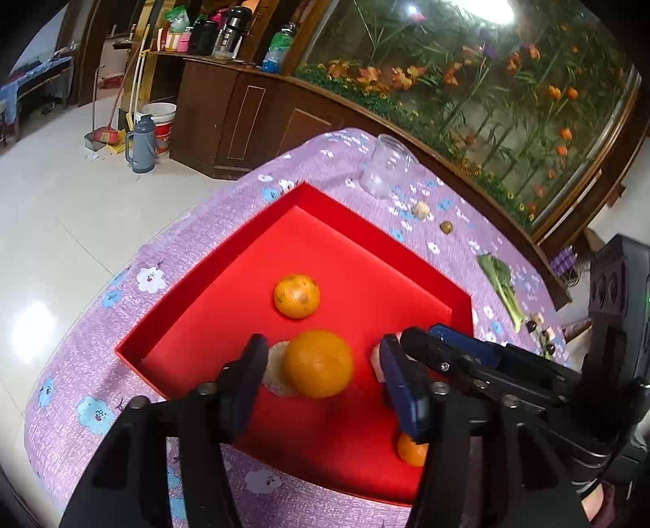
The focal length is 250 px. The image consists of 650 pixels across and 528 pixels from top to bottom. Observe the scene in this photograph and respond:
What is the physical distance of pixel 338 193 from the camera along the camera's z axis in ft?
1.095

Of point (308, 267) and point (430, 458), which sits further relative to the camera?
point (308, 267)

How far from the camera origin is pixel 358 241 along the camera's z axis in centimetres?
27.0

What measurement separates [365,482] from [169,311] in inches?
6.63

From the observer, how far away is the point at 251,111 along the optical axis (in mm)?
1131

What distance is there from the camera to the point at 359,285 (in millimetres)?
237

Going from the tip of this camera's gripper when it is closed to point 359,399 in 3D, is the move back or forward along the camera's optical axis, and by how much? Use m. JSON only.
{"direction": "forward", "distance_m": 0.033}

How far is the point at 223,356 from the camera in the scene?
0.144 m

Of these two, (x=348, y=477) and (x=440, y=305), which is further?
(x=440, y=305)

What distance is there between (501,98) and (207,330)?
155.4cm

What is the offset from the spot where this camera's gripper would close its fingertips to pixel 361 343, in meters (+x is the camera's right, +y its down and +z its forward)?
(0.030, 0.022, 0.066)

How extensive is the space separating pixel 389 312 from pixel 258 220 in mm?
146

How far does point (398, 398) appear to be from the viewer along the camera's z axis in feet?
0.270

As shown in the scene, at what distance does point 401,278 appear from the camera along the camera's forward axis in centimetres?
27.2

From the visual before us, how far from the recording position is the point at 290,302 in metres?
0.168

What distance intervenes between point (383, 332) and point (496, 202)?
143.0cm

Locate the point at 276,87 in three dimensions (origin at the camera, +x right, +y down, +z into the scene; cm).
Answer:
(-25.7, -100.6, 105.9)

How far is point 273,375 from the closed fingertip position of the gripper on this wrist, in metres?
0.037

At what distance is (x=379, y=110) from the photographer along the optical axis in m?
1.074

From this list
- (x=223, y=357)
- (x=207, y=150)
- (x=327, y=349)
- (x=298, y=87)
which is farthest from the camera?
(x=207, y=150)

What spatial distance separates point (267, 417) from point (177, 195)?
143.0 cm

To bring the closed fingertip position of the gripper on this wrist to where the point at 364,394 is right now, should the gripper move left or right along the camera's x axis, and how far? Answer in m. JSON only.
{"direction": "right", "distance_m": 0.030}

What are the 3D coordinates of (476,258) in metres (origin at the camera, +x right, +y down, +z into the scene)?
(0.289, -0.028, 0.410)

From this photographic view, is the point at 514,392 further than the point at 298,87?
No

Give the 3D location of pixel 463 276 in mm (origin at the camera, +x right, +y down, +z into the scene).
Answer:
(218, 4, 348)

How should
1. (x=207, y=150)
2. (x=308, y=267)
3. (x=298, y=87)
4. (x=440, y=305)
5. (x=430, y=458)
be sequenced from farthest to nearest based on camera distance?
(x=207, y=150), (x=298, y=87), (x=440, y=305), (x=308, y=267), (x=430, y=458)

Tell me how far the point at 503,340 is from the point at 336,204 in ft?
1.029
